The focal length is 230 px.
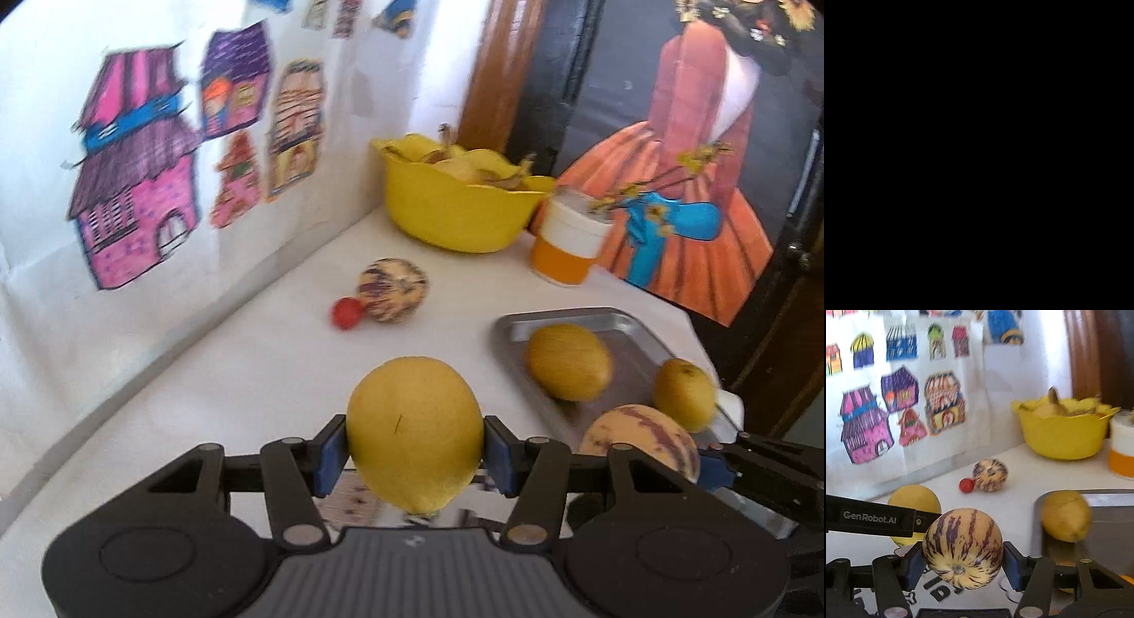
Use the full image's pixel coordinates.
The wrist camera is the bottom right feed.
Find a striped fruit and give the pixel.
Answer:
(963, 548)

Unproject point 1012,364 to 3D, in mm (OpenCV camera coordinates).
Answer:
(73, -219, 469)

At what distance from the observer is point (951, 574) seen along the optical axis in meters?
0.113

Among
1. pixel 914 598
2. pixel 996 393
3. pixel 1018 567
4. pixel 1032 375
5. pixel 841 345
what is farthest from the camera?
pixel 1032 375

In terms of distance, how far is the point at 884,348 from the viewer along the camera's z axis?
28.9 centimetres

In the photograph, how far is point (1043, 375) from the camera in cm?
54.3

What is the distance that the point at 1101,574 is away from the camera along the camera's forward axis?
0.073 m

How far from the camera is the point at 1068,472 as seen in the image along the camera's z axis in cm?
38.5

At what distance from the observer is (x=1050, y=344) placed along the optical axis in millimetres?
512

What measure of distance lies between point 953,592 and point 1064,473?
27.9 cm

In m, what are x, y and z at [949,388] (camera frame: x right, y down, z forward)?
(-0.051, -0.131, 0.384)

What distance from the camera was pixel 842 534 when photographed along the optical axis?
26.6 cm

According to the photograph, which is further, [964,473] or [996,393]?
[996,393]

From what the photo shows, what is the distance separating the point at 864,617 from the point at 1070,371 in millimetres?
586

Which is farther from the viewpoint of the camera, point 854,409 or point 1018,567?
point 854,409

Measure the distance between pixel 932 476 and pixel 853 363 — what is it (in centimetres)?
23.5

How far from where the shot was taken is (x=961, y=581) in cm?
11.4

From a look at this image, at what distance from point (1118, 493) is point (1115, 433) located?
115 mm
